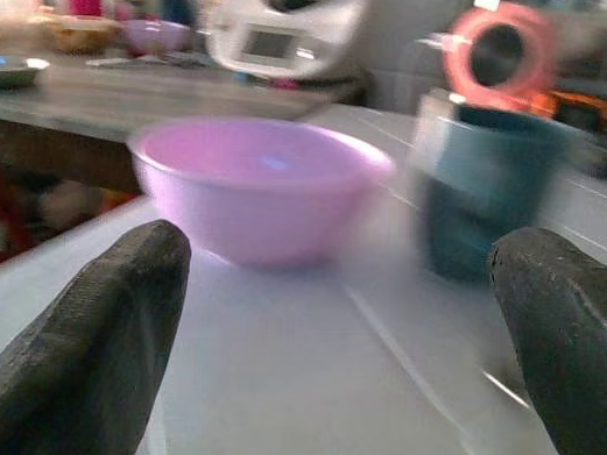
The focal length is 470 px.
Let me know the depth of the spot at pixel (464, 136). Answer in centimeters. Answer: ~23.7 cm.
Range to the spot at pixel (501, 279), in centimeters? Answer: ~9.7 cm.
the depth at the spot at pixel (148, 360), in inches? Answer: ~3.1 in.
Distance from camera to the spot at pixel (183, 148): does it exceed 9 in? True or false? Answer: True.
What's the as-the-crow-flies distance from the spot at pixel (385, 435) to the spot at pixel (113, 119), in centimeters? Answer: ~49.2 cm.
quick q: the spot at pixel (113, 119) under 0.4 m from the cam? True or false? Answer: False.
